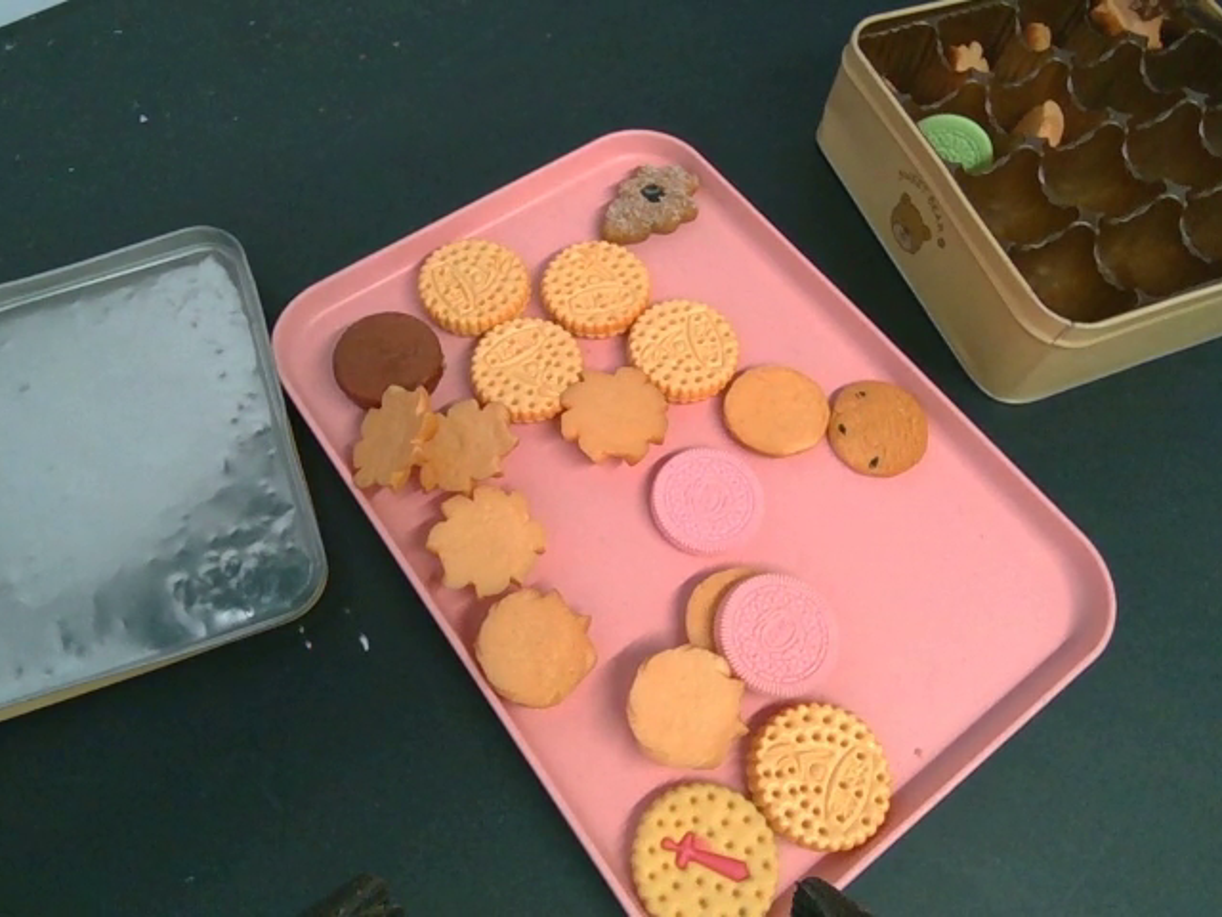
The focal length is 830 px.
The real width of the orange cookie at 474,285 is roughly 5 centimetres.
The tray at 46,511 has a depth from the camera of 32 centimetres.
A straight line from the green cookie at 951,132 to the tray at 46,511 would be 41 centimetres long.
